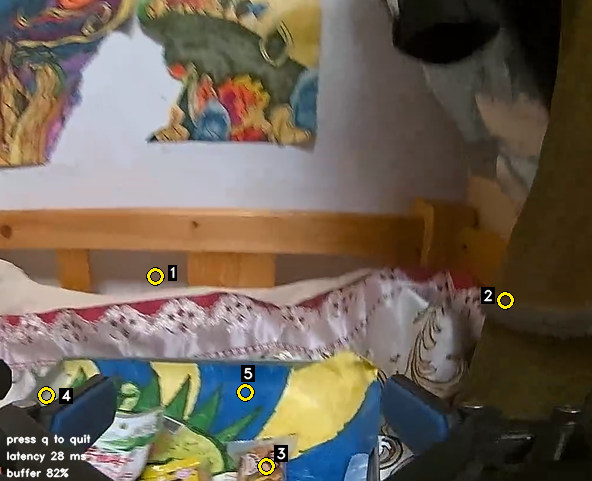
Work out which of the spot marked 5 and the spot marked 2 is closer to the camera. That's the spot marked 2.
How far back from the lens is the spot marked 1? Close to 58.0 cm.
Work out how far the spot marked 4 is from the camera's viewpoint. It's about 40.7 cm away.
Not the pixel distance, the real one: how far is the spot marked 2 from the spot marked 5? Best guess: 27.8 cm.
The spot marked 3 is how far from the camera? About 30.1 cm.
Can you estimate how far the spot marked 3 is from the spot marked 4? approx 27.3 cm
